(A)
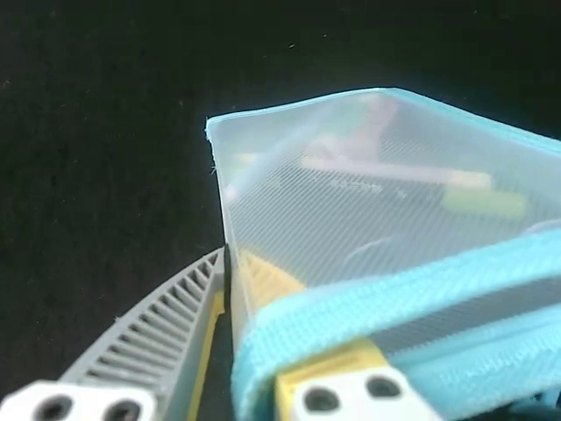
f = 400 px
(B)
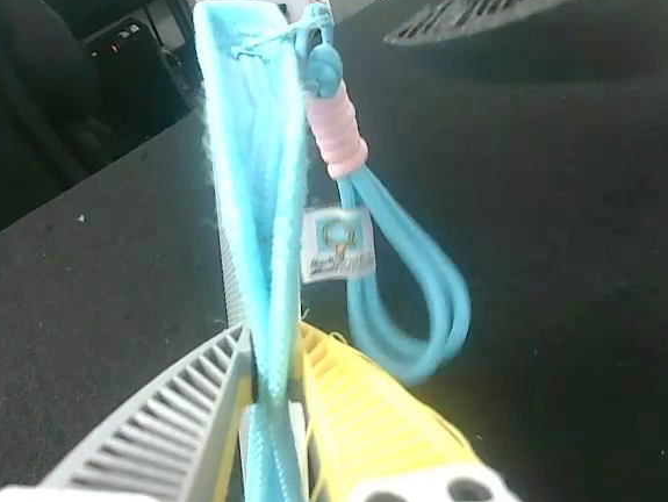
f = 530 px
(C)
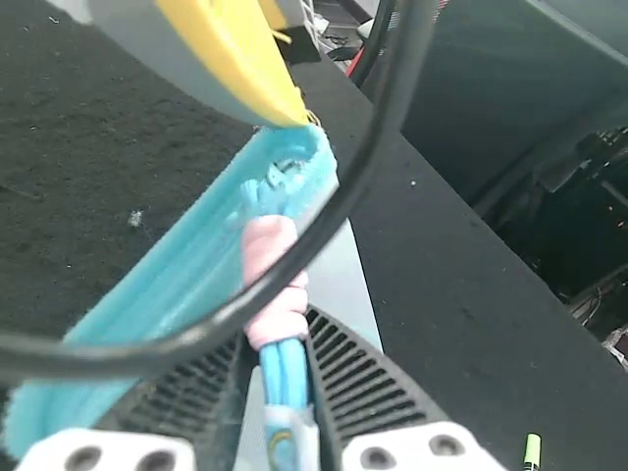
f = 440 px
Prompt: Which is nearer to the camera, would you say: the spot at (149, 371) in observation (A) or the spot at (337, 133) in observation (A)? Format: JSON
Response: {"value": "spot at (149, 371) in observation (A)"}

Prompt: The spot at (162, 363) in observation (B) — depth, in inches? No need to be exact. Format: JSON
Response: {"value_in": 13}

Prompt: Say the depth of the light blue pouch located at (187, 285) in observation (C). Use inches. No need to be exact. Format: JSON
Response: {"value_in": 5}

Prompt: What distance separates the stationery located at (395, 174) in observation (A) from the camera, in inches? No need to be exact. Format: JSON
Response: {"value_in": 10}

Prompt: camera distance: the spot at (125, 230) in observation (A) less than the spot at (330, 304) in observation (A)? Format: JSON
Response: {"value": false}

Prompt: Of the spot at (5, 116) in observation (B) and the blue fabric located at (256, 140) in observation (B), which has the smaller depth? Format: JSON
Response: {"value": "blue fabric located at (256, 140) in observation (B)"}

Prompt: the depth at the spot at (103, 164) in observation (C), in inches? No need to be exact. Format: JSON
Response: {"value_in": 15}

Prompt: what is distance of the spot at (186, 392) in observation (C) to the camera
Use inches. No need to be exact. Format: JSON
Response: {"value_in": 3}

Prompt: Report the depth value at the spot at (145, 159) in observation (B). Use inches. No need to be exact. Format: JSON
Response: {"value_in": 19}

